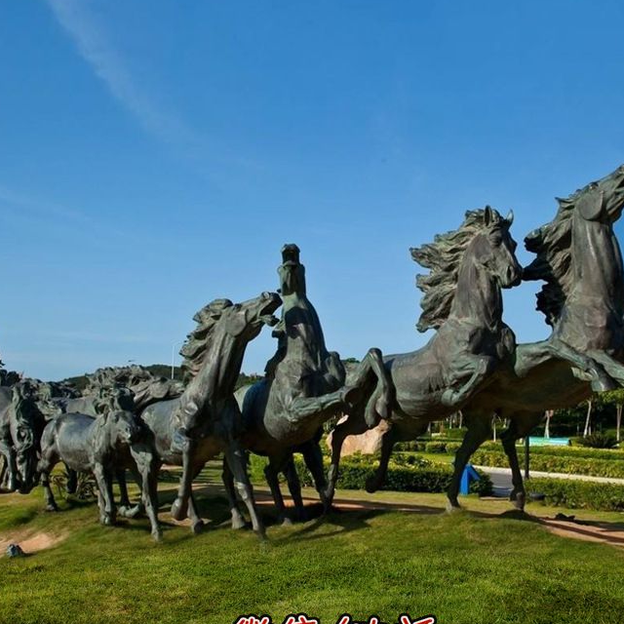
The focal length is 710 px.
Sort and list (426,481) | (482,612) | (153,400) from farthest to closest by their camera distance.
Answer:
1. (426,481)
2. (153,400)
3. (482,612)

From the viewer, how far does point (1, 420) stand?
14.9m

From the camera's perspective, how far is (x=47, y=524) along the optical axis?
11.6 meters

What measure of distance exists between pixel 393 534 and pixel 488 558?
1.51m

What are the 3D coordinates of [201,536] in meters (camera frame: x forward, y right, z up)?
(9.71, -1.49, -3.03)

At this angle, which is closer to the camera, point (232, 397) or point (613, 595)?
point (613, 595)

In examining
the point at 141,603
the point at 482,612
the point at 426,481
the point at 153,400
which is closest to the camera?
the point at 482,612

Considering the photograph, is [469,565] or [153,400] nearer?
[469,565]

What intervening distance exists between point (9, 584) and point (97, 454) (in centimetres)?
286

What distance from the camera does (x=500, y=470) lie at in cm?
2824

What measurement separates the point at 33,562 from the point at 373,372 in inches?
199

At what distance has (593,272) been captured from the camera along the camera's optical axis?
7983 millimetres

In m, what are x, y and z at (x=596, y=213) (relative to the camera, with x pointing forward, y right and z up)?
(8.06, 3.30, 1.15)

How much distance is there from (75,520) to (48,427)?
2099 millimetres

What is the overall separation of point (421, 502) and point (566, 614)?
10.2 meters

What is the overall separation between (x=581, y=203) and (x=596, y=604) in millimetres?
4501

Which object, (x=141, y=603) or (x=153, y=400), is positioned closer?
(x=141, y=603)

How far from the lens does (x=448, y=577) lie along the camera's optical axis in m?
6.95

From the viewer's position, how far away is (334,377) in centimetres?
932

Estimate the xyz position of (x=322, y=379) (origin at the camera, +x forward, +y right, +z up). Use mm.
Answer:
(9207, 135, -879)

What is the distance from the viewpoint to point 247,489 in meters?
9.30

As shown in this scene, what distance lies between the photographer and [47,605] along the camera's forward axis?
23.7 ft

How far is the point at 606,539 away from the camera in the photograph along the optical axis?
27.0 ft
